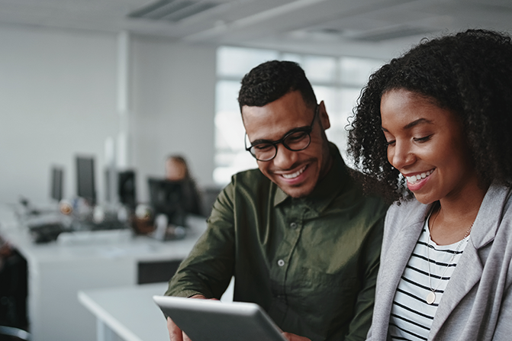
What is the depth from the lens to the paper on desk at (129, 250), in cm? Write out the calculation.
Edges: (102, 252), (157, 248)
Physical size across the line of sight ≈ 36.5 cm
Size in pixels = √((157 − 102)² + (252 − 248)²) = 55 px
Focal length ≈ 620 px
Depth = focal length × physical size / size in pixels = 620 × 36.5 / 55 = 411.5 cm
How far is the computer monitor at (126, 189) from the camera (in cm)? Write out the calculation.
Edges: (129, 170), (130, 208)
Physical size across the line of sight ≈ 34.5 cm
Size in pixels = √((130 − 129)² + (208 − 170)²) = 38 px
Depth = focal length × physical size / size in pixels = 620 × 34.5 / 38 = 562.9 cm
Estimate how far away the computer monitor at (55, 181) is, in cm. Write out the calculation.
Edges: (57, 166), (56, 201)
Physical size across the line of sight ≈ 35.4 cm
Size in pixels = √((57 − 56)² + (201 − 166)²) = 35 px
Depth = focal length × physical size / size in pixels = 620 × 35.4 / 35 = 627.1 cm
